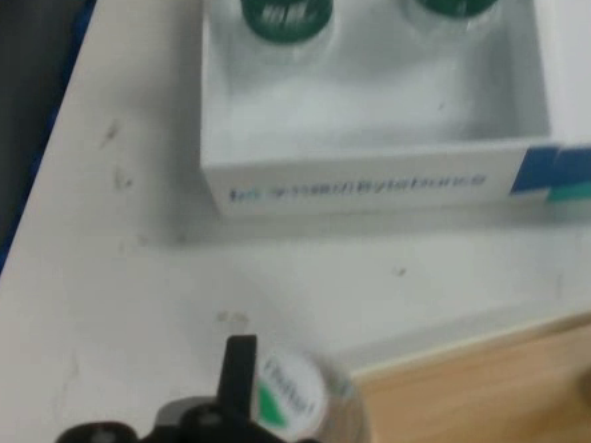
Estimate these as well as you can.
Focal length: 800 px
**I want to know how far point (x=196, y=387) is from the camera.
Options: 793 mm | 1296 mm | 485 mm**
485 mm

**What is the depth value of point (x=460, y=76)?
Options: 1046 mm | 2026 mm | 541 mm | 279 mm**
541 mm

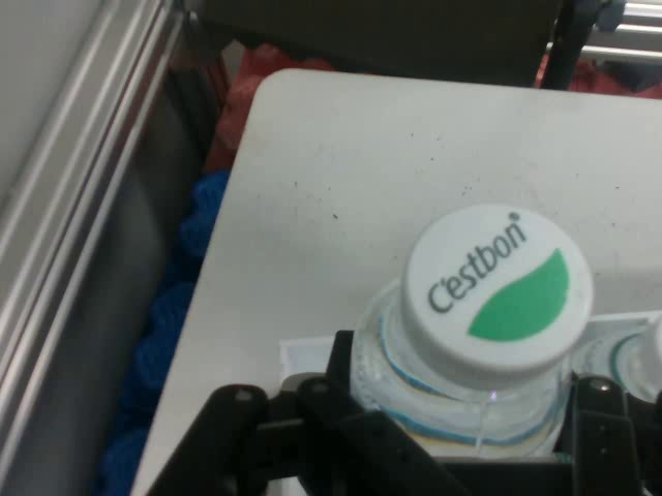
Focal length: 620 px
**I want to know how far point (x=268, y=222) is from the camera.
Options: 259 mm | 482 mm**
482 mm

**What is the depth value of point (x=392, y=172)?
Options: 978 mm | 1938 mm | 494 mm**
494 mm

